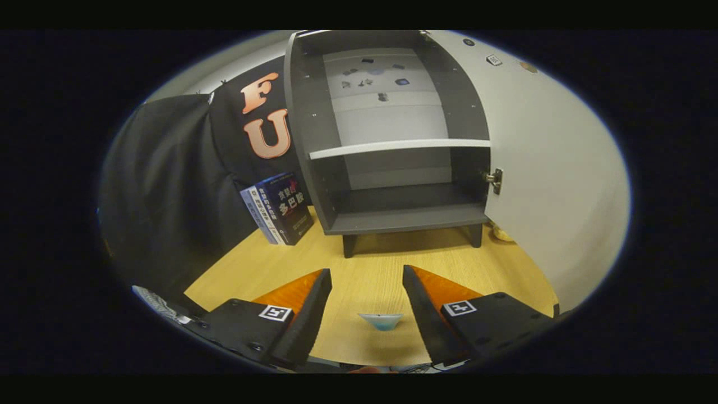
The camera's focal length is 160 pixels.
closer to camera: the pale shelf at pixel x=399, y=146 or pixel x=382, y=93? The pale shelf at pixel x=399, y=146.
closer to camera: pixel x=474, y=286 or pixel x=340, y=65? Pixel x=474, y=286.
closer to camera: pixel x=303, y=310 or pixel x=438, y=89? Pixel x=303, y=310.
